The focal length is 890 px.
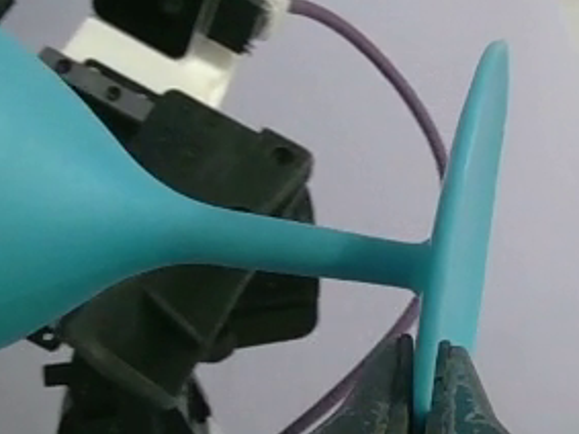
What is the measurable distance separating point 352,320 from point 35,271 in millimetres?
678

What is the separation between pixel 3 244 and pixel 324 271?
0.161ft

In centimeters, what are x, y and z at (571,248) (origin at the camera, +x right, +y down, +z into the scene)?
(28.3, 3.1, 85.3)

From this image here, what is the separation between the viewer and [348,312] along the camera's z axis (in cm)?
81.3

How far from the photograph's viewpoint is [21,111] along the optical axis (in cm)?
15.2

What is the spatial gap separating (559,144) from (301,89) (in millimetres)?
253

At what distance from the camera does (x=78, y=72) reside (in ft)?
1.151

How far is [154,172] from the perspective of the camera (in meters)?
0.327

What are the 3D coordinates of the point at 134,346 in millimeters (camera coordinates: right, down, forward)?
(-48, 42, 296)

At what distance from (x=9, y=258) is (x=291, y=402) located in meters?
0.686

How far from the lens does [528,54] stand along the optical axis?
0.805m

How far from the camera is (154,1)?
0.355m

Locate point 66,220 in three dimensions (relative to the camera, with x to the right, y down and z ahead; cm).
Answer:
(-3.4, 0.1, 14.9)

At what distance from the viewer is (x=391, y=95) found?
0.796 m

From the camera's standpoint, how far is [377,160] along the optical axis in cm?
80.5

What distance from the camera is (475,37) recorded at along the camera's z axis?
2.619 ft
